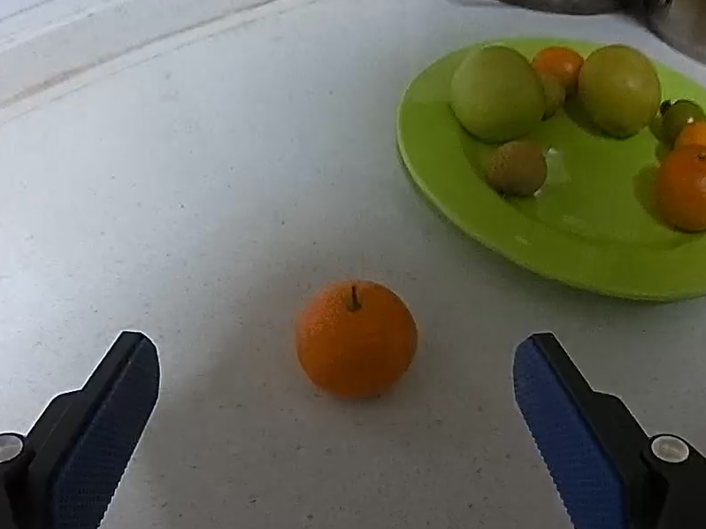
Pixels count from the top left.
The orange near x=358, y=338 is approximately 4 cm in width.
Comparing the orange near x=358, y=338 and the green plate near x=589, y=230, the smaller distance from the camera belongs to the orange.
